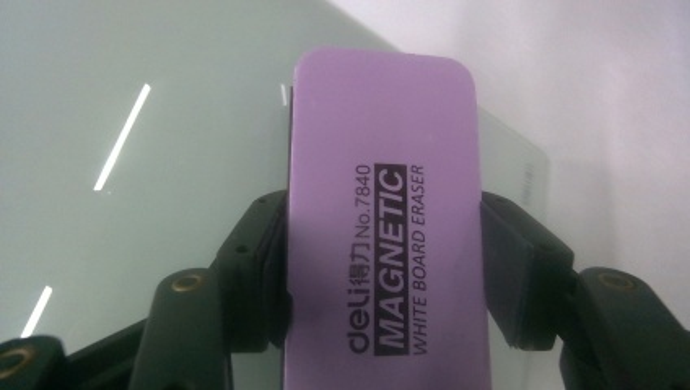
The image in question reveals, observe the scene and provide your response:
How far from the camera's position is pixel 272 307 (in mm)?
70

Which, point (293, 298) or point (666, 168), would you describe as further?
point (666, 168)

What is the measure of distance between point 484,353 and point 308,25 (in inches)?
4.97

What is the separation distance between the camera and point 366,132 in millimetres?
82

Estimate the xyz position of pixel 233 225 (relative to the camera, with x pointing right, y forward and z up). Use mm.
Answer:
(-35, 109, -9)

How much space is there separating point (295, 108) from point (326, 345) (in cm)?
5.3

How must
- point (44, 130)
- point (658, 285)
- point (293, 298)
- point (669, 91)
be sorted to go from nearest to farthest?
point (293, 298) → point (44, 130) → point (658, 285) → point (669, 91)

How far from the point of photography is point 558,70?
0.665ft

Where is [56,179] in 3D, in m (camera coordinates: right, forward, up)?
(-0.083, 0.100, 0.005)

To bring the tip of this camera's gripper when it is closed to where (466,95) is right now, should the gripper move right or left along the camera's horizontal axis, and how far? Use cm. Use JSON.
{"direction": "right", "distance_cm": 2.0}

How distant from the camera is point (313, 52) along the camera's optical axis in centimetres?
8.4

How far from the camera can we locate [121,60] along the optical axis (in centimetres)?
11.2

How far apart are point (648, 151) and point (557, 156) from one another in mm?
36

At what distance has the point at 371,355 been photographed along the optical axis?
0.241 feet

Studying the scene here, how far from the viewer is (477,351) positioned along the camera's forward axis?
3.03 inches

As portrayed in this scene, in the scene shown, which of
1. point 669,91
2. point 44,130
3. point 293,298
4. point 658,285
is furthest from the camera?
point 669,91

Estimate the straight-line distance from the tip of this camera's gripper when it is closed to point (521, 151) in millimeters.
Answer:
102

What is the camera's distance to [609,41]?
0.628ft

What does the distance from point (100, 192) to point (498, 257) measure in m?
0.110

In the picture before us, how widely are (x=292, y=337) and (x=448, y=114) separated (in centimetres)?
6.2

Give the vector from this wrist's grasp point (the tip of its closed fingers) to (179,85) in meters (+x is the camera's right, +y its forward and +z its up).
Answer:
(-0.065, 0.003, 0.044)

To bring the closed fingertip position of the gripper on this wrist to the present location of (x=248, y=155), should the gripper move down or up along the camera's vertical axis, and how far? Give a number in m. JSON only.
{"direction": "up", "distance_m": 0.020}

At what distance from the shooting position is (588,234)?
0.527 feet

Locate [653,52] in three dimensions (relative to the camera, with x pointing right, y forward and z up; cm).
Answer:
(15.4, 17.6, 7.2)

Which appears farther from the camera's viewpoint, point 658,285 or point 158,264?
point 658,285

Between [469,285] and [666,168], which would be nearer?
[469,285]
